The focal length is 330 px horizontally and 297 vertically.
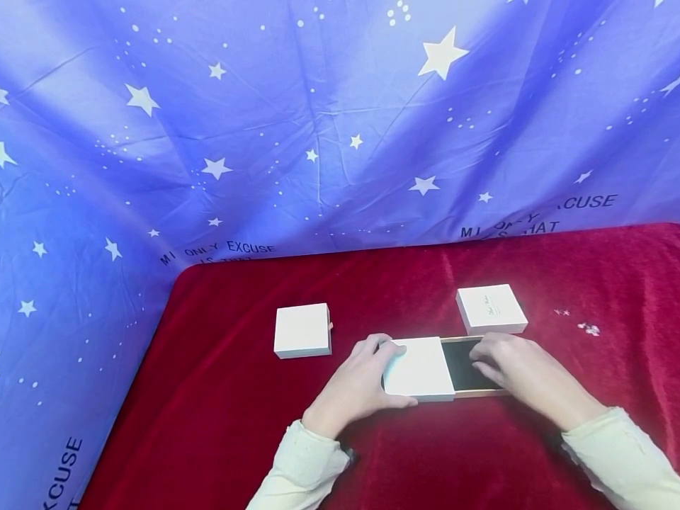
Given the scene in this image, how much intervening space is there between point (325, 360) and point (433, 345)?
0.570 ft

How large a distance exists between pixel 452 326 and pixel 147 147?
563mm

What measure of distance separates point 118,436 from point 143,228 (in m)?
0.388

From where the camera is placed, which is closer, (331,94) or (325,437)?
(325,437)

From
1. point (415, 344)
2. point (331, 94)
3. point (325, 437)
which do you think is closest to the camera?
point (325, 437)

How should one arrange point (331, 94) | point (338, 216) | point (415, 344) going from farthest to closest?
point (338, 216) > point (415, 344) > point (331, 94)

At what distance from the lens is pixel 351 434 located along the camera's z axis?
18.54 inches

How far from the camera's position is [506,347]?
40.9cm

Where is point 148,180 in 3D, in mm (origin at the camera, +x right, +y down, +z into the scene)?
(-315, -137, 523)

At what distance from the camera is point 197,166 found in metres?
0.498

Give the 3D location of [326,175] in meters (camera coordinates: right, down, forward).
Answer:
(-0.022, -0.138, 0.520)

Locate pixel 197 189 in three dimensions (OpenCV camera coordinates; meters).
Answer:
(-0.241, -0.123, 0.543)

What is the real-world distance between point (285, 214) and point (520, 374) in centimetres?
43.2

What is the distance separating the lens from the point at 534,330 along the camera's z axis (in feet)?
1.759

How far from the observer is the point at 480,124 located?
445 millimetres

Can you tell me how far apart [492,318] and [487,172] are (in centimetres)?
24.6

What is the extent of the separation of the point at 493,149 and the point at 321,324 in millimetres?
389

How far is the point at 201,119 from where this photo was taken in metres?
0.432

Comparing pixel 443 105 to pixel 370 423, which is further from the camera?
pixel 370 423

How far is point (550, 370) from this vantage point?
386 millimetres

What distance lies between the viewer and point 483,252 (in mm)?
665

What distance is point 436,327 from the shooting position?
22.01 inches

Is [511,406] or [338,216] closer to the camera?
[511,406]
